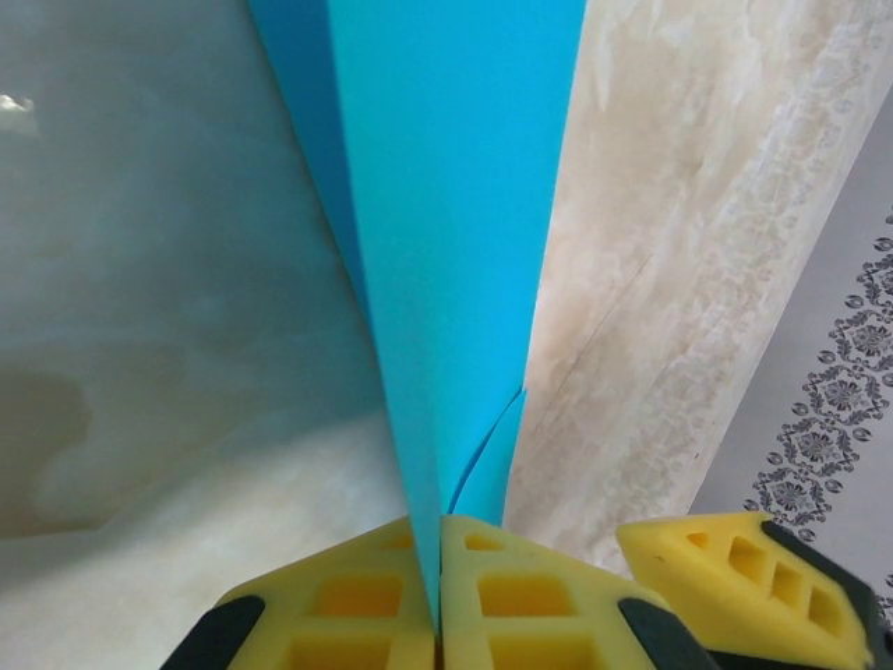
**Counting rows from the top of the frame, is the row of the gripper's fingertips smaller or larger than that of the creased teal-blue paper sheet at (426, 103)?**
The row number is larger for the gripper's fingertips.

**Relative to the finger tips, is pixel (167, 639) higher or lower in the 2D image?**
In the 2D image, pixel (167, 639) appears lower than the finger tips.

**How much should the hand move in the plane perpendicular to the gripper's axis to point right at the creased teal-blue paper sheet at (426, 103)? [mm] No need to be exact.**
Shift 3 millimeters left and 67 millimeters up.

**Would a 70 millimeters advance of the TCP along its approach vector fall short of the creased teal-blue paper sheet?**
no

